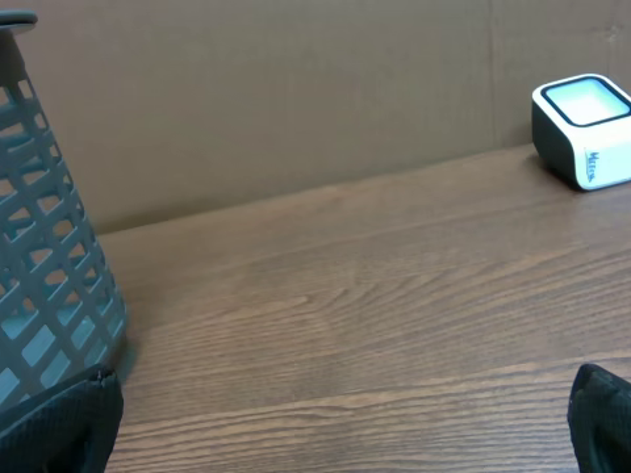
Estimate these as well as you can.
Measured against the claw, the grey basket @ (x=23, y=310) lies left.
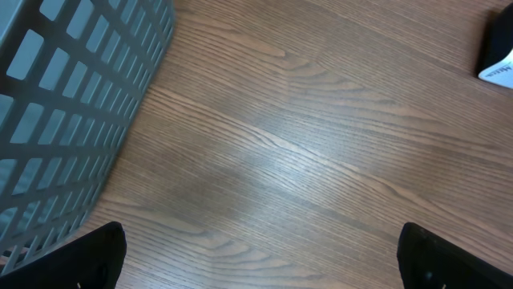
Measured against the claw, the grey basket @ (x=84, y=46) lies left.
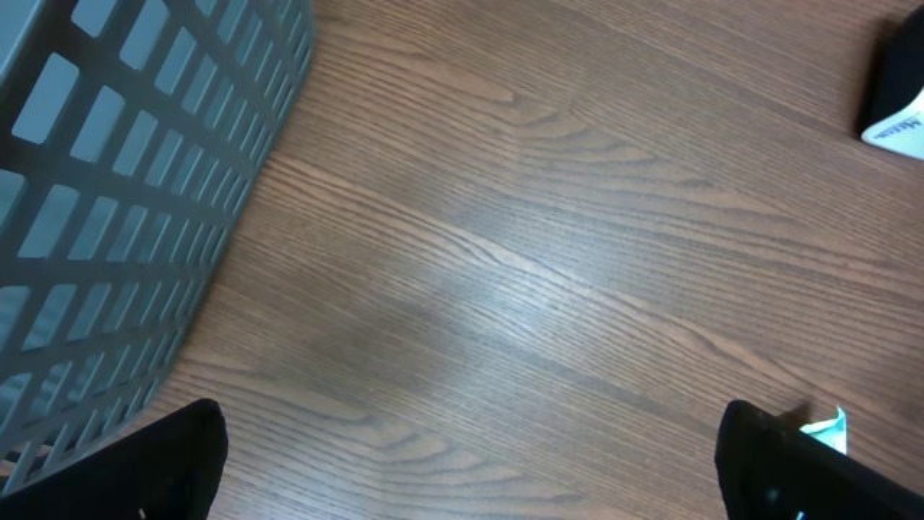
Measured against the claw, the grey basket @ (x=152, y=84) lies left.
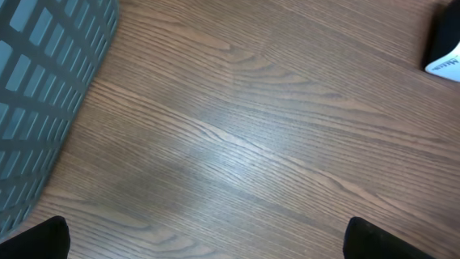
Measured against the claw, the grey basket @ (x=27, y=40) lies left.
